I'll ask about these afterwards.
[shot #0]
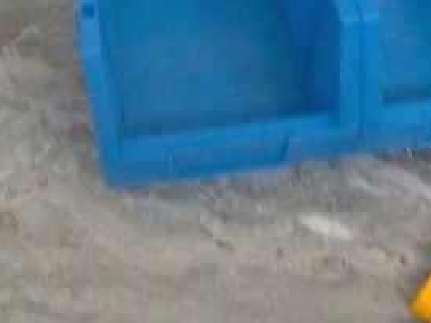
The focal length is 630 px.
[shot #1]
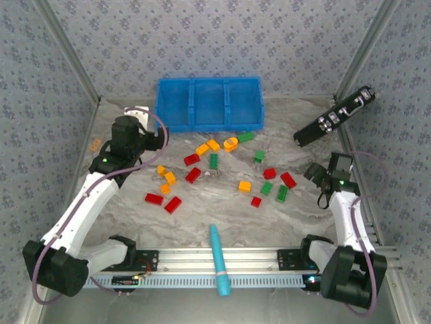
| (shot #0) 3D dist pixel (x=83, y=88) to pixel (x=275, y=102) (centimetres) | 14 |
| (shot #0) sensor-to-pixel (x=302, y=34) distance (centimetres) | 42 |
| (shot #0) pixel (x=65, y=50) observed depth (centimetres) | 47 |
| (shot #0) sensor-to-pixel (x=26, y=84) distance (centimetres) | 45 |
